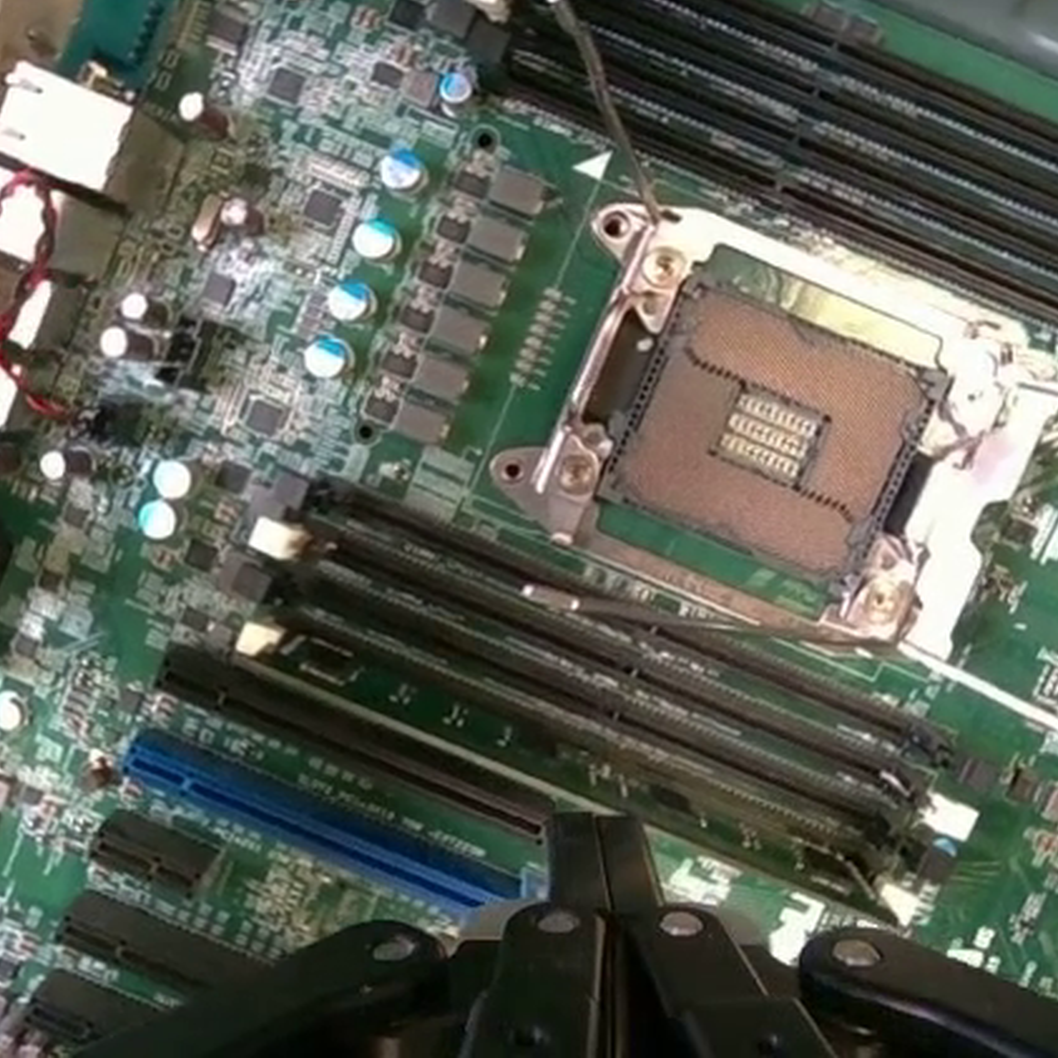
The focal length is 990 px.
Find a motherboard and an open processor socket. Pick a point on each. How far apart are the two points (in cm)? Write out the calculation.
Motherboard: pixel (340, 229), depth ≈ 21.1 cm
Open processor socket: pixel (767, 418), depth ≈ 21.1 cm
Gap in the image plane ≈ 10.0 cm
Depth gap = 21.1 − 21.1 = 0.0 cm
Distance = √(gap in the image plane² + depth gap²) = √(10.0² + 0.0²) = 10.0 cm
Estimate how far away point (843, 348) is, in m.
0.209
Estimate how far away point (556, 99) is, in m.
0.204
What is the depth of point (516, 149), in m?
0.209
